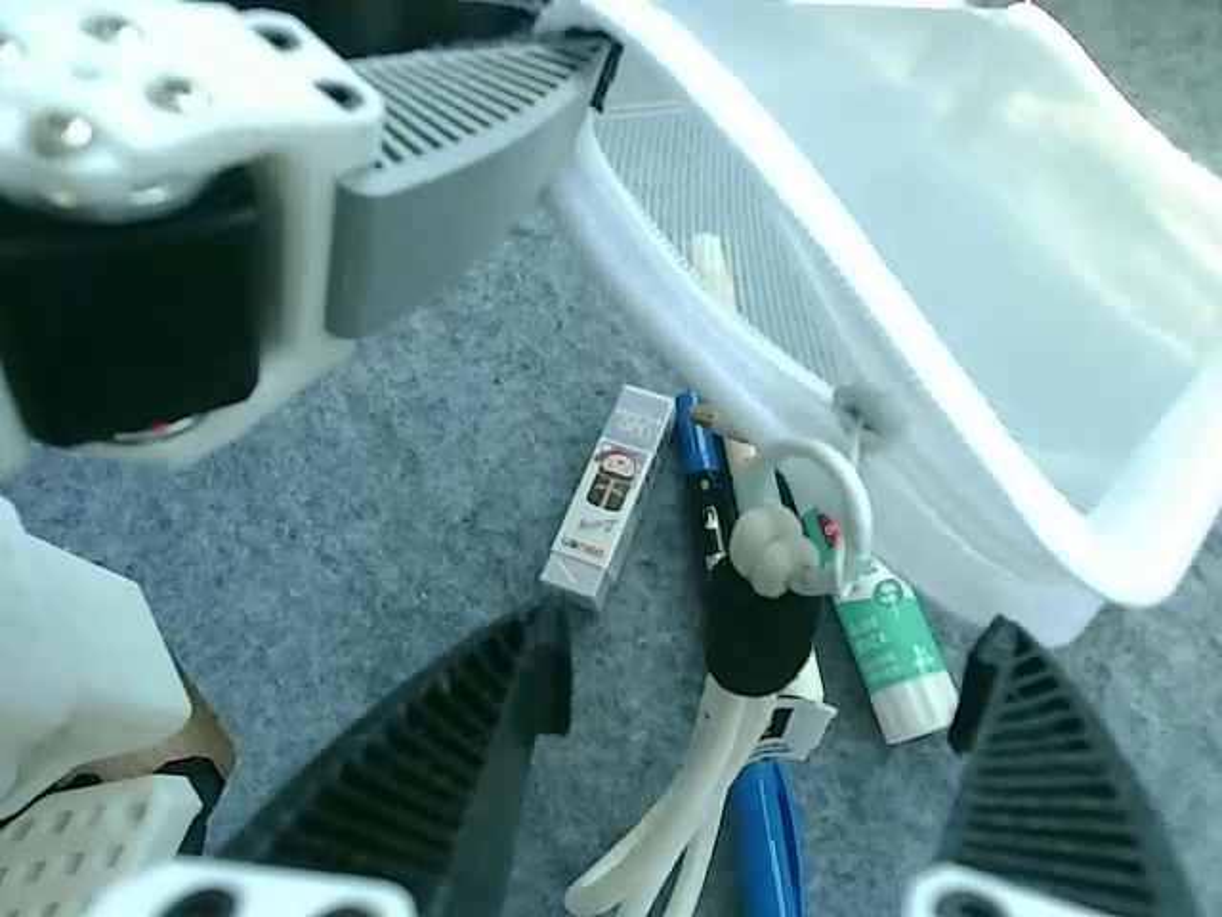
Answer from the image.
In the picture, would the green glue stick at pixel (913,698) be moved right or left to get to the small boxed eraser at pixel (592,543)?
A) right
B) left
B

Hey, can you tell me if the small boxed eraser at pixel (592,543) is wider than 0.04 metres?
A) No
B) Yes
A

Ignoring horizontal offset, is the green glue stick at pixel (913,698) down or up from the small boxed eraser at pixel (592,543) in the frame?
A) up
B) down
B

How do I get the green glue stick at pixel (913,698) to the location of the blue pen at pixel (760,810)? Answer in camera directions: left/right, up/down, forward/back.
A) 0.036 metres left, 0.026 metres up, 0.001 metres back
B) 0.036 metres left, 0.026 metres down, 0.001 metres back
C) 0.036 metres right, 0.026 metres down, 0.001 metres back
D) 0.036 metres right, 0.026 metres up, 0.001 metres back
B

